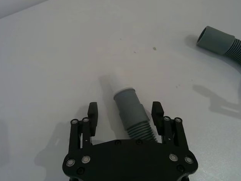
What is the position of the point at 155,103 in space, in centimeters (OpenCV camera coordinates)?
(3.7, 1.4, 16.0)

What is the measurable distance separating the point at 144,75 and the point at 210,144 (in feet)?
0.36

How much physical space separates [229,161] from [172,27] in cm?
19.5

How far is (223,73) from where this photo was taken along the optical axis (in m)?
0.22

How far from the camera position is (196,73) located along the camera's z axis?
0.21 meters

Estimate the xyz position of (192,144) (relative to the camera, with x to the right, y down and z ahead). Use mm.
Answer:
(78, 58, 162)

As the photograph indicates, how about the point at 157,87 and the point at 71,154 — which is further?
the point at 157,87

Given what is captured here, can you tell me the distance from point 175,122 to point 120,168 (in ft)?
0.25

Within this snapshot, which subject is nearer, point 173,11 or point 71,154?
point 71,154

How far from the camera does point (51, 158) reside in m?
0.16

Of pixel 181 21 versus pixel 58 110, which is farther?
pixel 181 21

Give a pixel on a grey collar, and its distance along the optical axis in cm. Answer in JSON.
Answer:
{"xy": [125, 93], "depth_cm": 15.9}

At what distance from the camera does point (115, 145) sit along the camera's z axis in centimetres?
10.4

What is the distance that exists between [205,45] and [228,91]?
0.07 metres

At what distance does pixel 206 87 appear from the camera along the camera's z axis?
0.659ft

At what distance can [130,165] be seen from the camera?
91 mm

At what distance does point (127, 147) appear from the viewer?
102 mm

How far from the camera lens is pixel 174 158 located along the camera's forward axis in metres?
0.10
